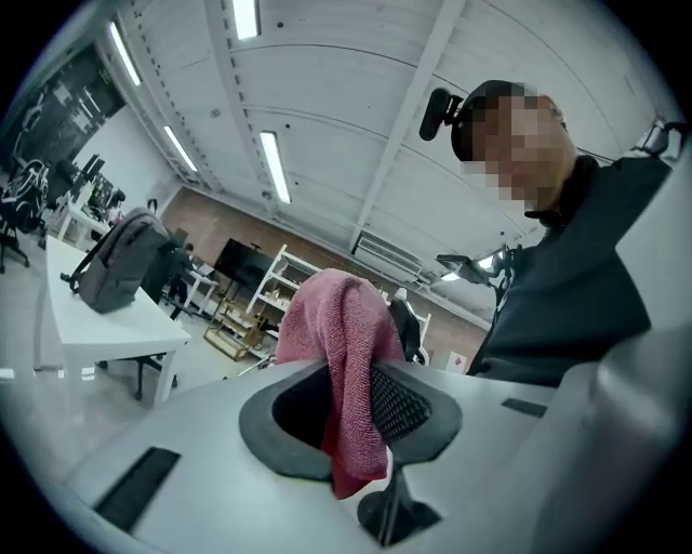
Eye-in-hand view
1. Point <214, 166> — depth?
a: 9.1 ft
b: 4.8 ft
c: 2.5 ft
a: 9.1 ft
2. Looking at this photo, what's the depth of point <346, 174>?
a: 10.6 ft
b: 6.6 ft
b: 6.6 ft
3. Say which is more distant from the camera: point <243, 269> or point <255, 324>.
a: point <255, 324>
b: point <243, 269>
b: point <243, 269>
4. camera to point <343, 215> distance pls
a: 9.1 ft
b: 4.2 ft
a: 9.1 ft
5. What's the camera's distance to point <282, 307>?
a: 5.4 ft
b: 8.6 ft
b: 8.6 ft
